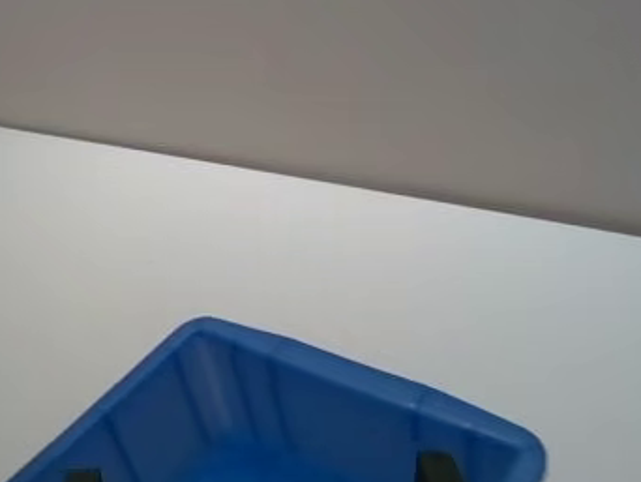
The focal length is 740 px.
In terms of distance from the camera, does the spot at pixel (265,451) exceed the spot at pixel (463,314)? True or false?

false

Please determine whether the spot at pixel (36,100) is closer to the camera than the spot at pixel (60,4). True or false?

false

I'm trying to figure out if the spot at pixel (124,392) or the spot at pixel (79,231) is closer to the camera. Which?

Should be the spot at pixel (124,392).

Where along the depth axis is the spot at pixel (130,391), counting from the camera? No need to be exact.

Roughly 320 mm.

